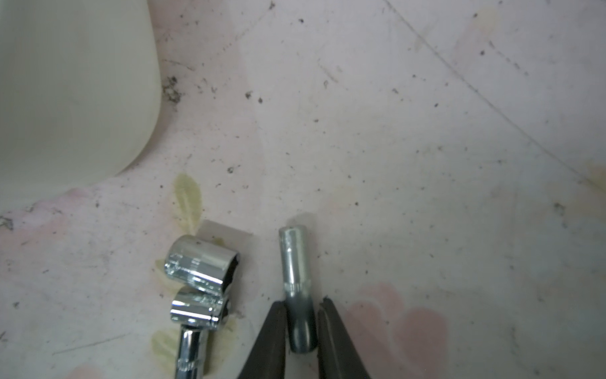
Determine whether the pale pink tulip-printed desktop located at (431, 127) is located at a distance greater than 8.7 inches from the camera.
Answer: no
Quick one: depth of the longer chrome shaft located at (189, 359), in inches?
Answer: 3.6 inches
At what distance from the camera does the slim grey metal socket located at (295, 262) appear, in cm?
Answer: 9.4 centimetres
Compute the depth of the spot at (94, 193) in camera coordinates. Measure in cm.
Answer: 10.8 centimetres
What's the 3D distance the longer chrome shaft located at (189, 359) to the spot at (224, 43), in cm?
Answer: 13.3 centimetres
